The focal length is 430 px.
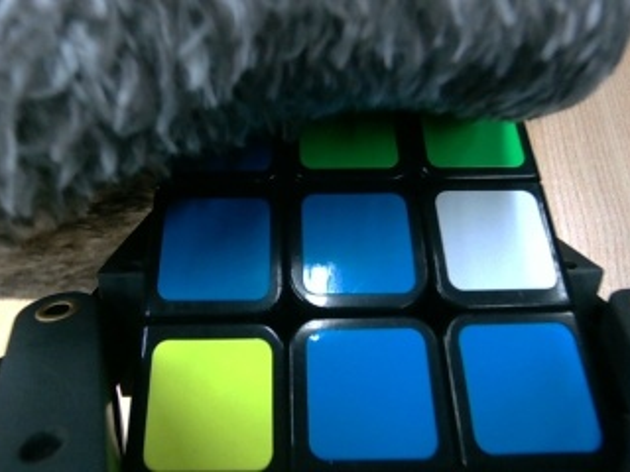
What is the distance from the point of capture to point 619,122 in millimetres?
197

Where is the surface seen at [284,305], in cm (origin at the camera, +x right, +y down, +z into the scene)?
(-0.5, 1.1, 7.0)

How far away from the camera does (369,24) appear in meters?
0.06

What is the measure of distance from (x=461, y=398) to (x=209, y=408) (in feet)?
0.12

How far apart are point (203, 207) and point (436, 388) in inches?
1.87

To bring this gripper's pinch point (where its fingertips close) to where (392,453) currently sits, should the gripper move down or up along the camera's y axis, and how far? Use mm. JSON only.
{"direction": "down", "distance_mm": 28}

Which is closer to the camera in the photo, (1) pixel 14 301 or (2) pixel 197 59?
(2) pixel 197 59

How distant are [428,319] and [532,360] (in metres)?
0.02

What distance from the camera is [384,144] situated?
0.08m

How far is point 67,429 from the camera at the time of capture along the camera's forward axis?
0.160 feet

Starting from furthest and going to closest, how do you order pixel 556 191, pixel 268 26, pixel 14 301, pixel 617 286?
1. pixel 14 301
2. pixel 556 191
3. pixel 617 286
4. pixel 268 26

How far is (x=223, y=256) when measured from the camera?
71 mm

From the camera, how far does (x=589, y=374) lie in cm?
6.4

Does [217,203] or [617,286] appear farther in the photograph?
[617,286]

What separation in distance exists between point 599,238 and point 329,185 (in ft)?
0.49

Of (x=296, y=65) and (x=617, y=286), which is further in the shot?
(x=617, y=286)

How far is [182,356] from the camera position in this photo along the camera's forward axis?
0.212ft

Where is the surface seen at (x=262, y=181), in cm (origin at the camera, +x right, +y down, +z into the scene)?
(-0.9, -1.0, 7.6)

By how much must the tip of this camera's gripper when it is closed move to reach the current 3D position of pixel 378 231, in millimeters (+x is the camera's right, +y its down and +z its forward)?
(5, -3, -38)

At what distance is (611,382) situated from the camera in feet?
0.21

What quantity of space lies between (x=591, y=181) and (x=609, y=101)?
4.8cm

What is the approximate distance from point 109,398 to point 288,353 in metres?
0.03

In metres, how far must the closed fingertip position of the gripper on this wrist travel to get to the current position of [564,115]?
0.16

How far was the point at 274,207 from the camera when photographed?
0.07m

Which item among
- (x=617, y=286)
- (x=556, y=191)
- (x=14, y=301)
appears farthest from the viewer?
(x=14, y=301)

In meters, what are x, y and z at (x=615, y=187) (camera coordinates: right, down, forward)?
(0.126, -0.020, 0.182)

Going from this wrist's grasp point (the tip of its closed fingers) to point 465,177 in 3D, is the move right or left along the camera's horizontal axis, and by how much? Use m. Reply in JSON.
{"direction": "right", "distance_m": 0.021}
